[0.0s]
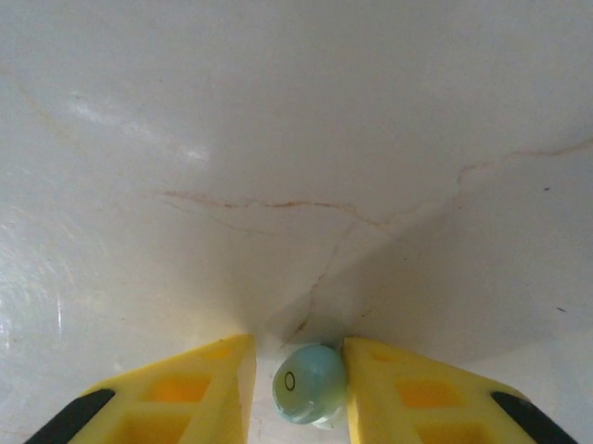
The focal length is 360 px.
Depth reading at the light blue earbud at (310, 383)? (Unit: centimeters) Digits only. 8.0
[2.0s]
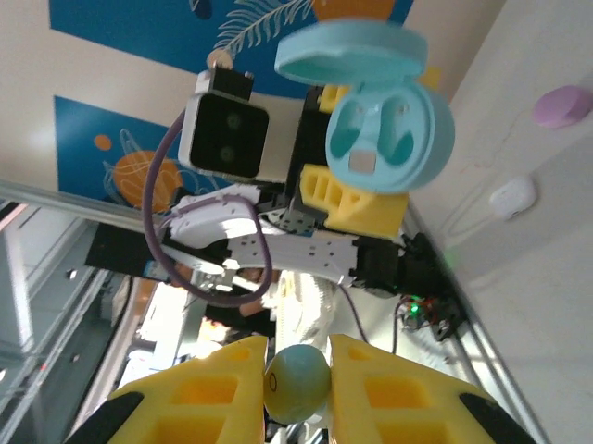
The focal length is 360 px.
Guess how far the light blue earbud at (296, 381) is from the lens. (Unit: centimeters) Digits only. 7.8
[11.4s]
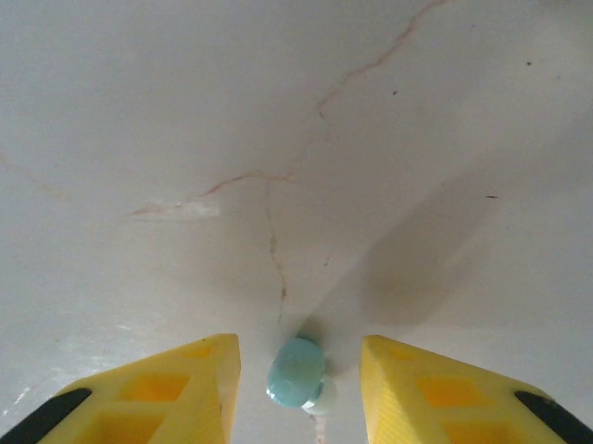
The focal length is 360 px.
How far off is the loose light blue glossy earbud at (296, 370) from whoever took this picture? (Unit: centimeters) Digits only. 10.1
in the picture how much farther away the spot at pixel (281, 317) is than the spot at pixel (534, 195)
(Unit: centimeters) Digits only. 2.9
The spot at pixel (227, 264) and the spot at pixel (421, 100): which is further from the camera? spot at pixel (227, 264)
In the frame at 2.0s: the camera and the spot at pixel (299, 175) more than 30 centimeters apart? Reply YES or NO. NO
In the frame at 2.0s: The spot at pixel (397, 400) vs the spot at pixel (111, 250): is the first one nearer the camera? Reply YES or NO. YES
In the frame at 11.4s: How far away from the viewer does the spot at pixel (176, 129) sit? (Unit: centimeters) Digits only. 7.9
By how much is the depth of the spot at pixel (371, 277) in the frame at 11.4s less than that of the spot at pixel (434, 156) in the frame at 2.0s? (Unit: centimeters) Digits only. 2.4
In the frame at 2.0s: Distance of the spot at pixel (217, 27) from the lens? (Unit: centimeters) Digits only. 66.0
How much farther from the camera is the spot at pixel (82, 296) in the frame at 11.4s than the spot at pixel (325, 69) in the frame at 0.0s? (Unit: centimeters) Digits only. 5.8
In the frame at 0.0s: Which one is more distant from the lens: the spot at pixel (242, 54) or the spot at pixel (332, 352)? spot at pixel (332, 352)
